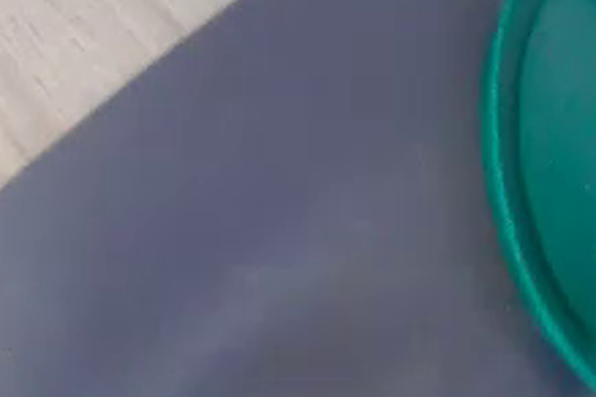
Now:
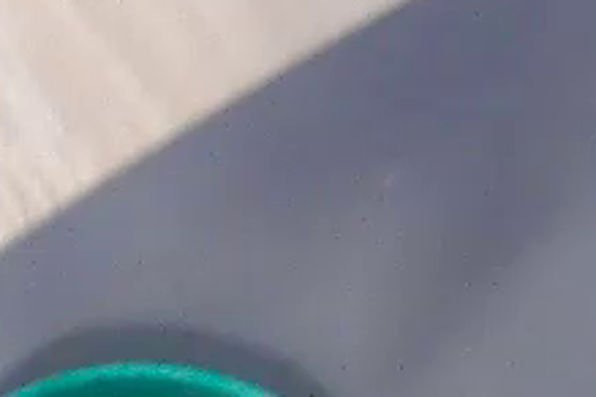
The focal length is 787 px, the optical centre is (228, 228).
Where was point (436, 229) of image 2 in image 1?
out of view
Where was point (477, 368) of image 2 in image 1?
out of view
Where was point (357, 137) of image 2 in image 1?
out of view
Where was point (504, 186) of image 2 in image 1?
out of view
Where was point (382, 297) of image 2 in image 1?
out of view
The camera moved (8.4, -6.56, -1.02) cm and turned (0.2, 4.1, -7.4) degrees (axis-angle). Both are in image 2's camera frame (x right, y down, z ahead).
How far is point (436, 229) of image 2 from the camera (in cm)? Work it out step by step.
Match in image 1: out of view, so can't triangulate
Estimated depth ≈ 13.5 cm
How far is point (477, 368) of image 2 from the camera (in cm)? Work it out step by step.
Match in image 1: out of view, so can't triangulate
Estimated depth ≈ 13.4 cm
